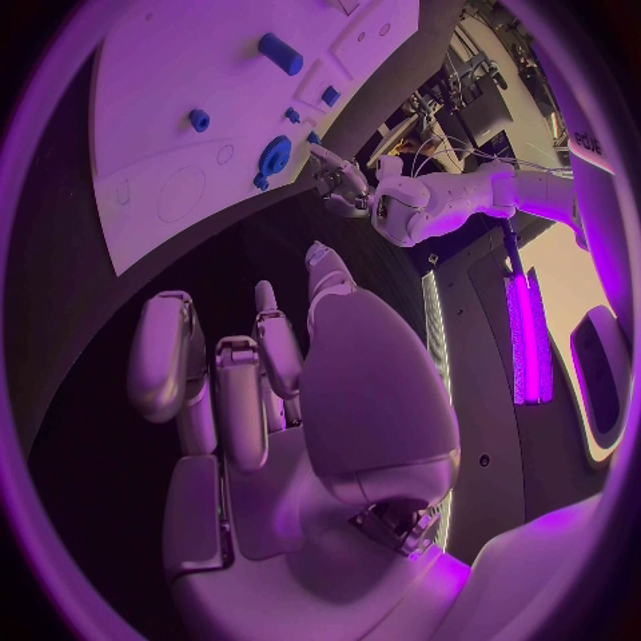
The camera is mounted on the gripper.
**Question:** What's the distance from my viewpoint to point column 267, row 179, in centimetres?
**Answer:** 29.8

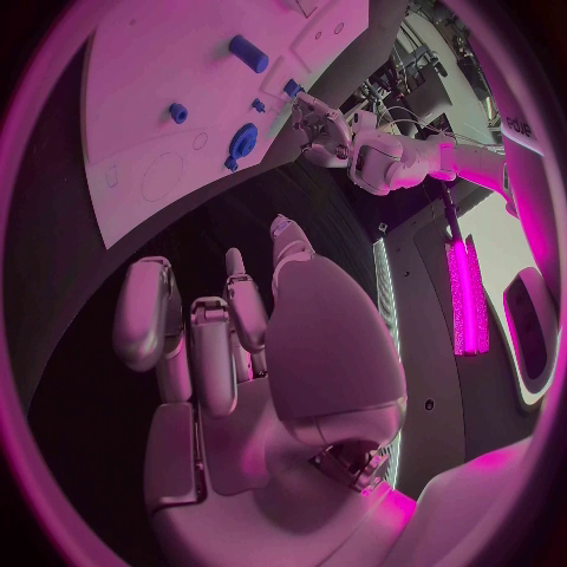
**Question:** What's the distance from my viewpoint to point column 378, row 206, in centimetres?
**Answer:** 218.2

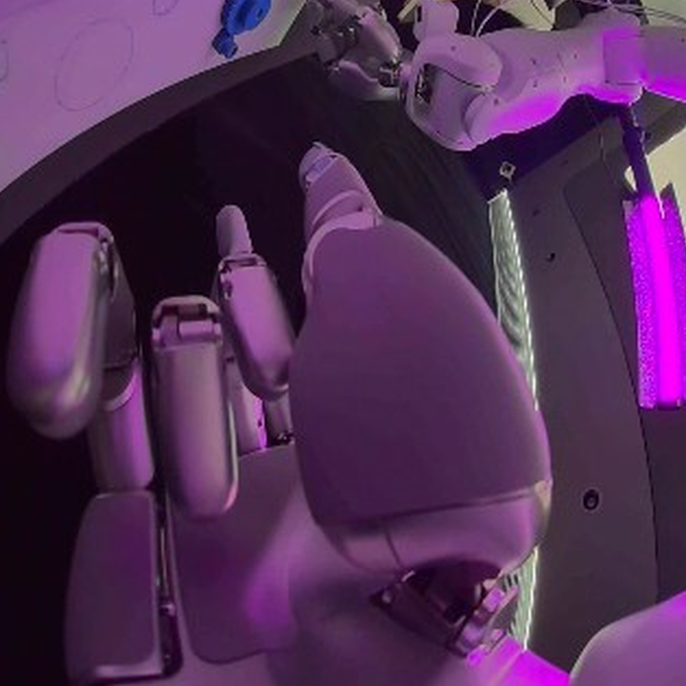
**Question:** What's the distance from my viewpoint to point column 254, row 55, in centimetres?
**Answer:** 31.7

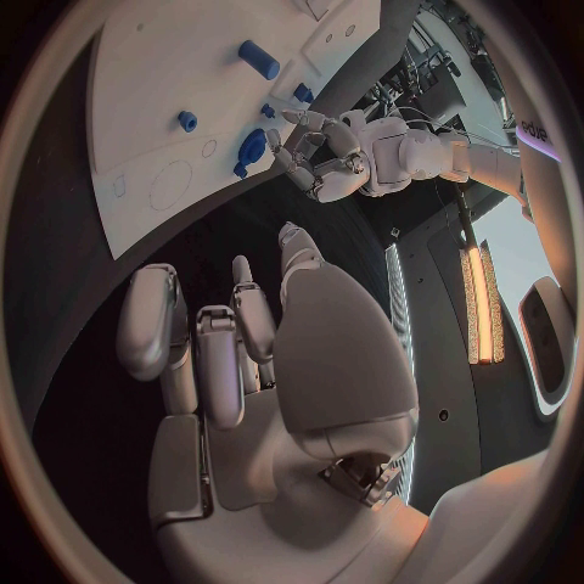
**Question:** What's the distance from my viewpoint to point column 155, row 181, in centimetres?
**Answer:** 13.0

